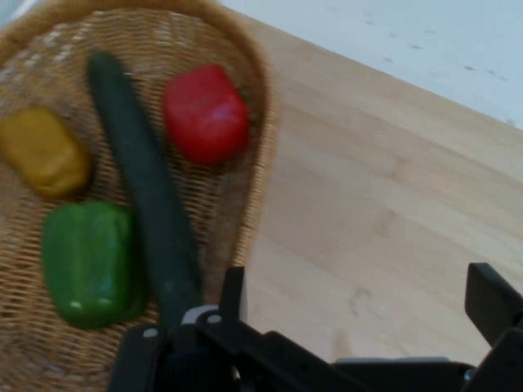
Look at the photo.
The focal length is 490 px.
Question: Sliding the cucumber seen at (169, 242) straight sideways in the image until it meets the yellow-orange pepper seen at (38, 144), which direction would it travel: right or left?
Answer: left

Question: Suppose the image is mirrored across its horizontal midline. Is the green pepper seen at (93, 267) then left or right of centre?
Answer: left

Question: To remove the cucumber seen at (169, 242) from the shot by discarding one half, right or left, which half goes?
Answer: left

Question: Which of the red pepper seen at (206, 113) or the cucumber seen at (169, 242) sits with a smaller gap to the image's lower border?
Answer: the cucumber

